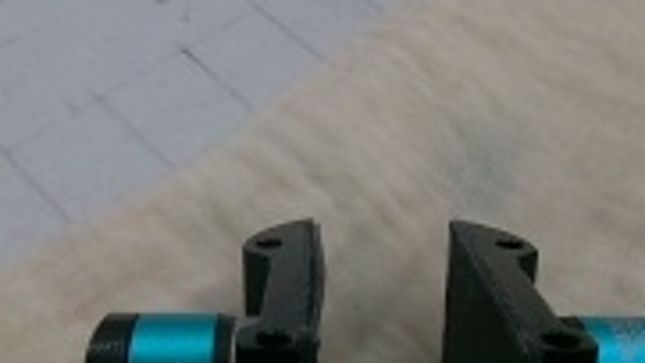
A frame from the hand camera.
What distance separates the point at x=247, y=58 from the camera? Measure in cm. 15.1 cm
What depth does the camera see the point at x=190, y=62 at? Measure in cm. 14.8 cm
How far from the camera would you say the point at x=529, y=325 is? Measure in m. 0.074 m
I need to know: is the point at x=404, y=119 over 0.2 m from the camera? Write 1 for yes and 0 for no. 0
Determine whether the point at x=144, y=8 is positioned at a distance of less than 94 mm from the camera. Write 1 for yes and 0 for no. 0
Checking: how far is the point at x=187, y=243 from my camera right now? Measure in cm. 10.3 cm
